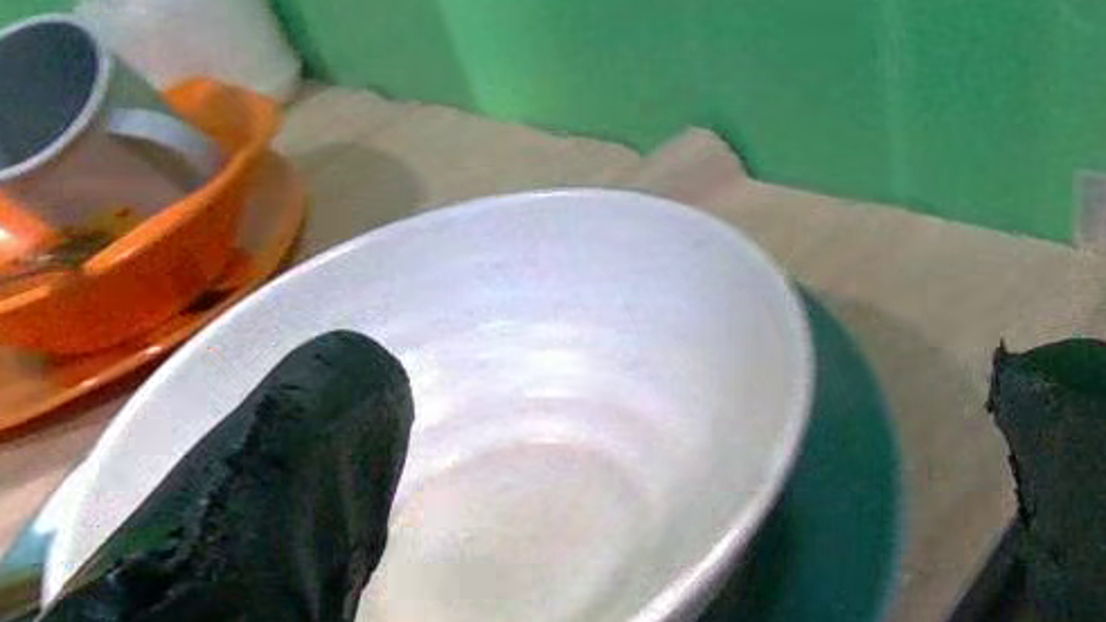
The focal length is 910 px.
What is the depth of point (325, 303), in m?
0.226
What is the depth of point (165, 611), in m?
0.061
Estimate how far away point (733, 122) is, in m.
0.313
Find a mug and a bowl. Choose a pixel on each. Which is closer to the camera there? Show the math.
Mug: at (37, 109), depth ≈ 36.5 cm
Bowl: at (602, 345), depth ≈ 22.7 cm
Comparison: 22.7 < 36.5
Closer to the camera: bowl
